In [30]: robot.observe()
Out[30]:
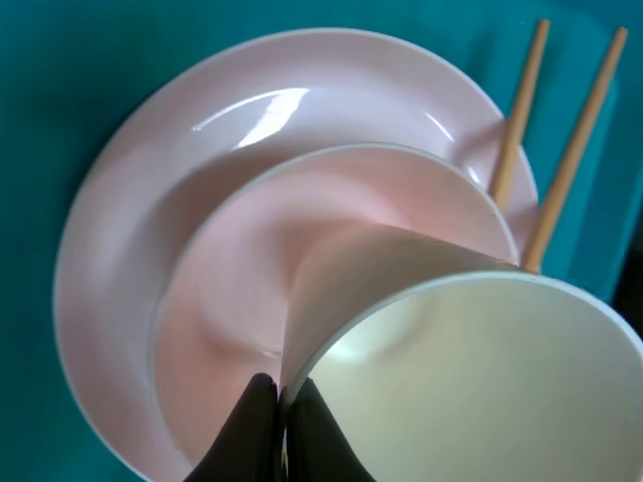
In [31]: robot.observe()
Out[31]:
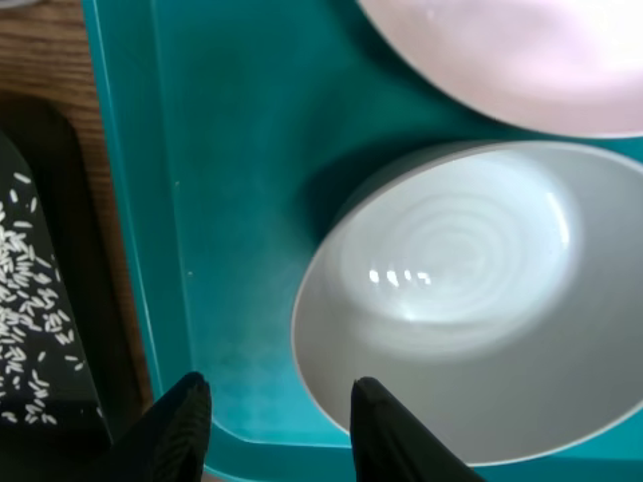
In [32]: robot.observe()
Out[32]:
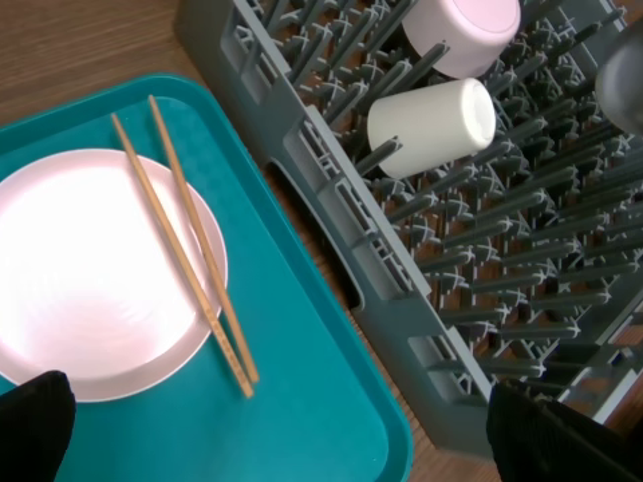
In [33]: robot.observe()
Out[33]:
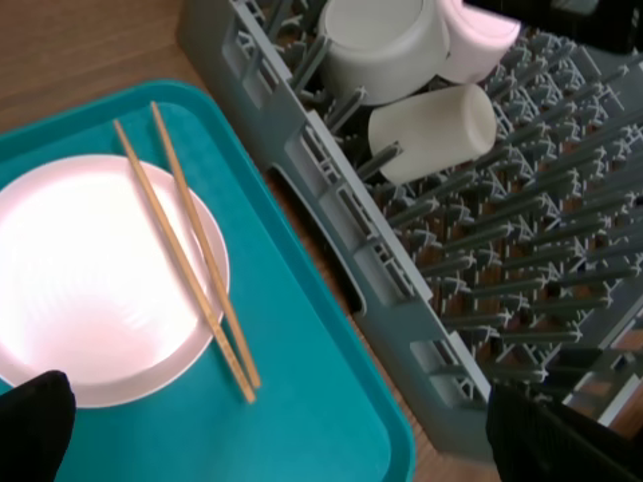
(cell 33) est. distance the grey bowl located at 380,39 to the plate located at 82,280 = 29.9 centimeters
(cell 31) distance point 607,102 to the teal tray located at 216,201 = 13.0 centimeters
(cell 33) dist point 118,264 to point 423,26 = 30.4 centimeters
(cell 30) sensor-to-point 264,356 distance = 17.0 centimeters
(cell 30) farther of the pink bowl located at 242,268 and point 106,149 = the pink bowl located at 242,268
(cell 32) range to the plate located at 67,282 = 30.5 centimeters
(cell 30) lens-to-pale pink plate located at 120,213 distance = 13.6 centimeters
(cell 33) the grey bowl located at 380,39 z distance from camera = 35.0 centimeters
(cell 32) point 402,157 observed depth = 37.7 centimeters
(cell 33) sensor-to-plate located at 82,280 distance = 31.4 centimeters
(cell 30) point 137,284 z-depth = 14.6 centimeters
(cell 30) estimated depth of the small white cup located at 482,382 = 13.2 centimeters
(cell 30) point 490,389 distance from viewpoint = 12.9 centimeters
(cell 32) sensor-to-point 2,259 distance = 28.9 centimeters
